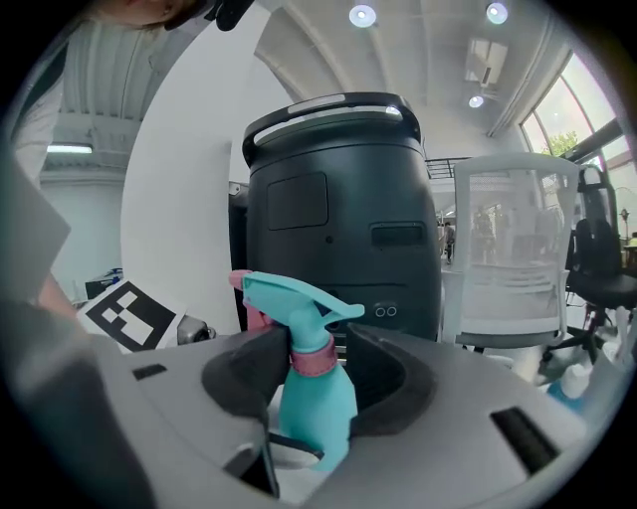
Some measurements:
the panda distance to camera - No panda visible.
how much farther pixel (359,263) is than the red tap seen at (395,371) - Not in the image.
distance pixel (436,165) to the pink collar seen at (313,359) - 6.373m.
